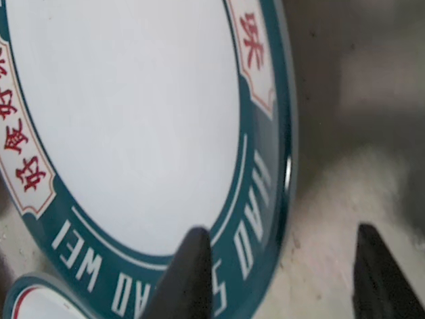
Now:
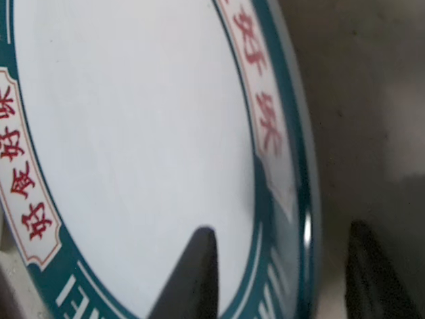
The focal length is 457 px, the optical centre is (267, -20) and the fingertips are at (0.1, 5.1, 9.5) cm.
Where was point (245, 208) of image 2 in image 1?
[231, 126]
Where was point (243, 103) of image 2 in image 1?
[228, 28]
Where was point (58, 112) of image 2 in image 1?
[51, 68]
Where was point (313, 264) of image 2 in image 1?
[290, 163]
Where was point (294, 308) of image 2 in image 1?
[275, 196]
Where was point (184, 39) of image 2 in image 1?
out of view
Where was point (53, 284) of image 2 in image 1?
[49, 230]
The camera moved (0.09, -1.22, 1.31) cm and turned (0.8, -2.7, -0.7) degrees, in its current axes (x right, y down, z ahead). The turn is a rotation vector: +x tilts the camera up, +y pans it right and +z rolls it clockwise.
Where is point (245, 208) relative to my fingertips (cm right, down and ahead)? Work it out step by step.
Same point in image 1: (231, 126)
Lens distortion: small
Corrected for the turn = (231, 126) rotated by (-0.8, 2.7, 0.7) degrees = (251, 132)
Shift in y = 132 - 208 = -76 px
Pixels from centre = 132 - (-20) = 152 px
Depth = (focal length * move down - pixels from centre * move ahead) / shift = (457 * (-1.22) - 152 * 1.31) / (-76) = (-557.54 - 199.12) / (-76) = -756.66 / (-76) = 10.0 cm
Right of the camera ≈ -0.5 cm
Down from the camera ≈ 4.6 cm
From the fingertips = (right, down, depth) - fingertips = (-0.5, 4.6, 10.0) - (0.1, 5.1, 9.5) = (-0.6, -0.5, 0.5) cm
Between the fingers? maybe
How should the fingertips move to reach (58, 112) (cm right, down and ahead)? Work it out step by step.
Same point in image 1: (51, 68)
Lens distortion: small, but non-square pixels can throw off triangulation
Estimated depth ≈ 17.2 cm
Right of the camera ≈ -7.9 cm
Down from the camera ≈ 4.6 cm
From the fingertips = (right, down, depth) - fingertips = (-7.9, 4.6, 17.2) - (0.1, 5.1, 9.5) = (-8.0, -0.5, 7.7) cm
Between the fingers? no
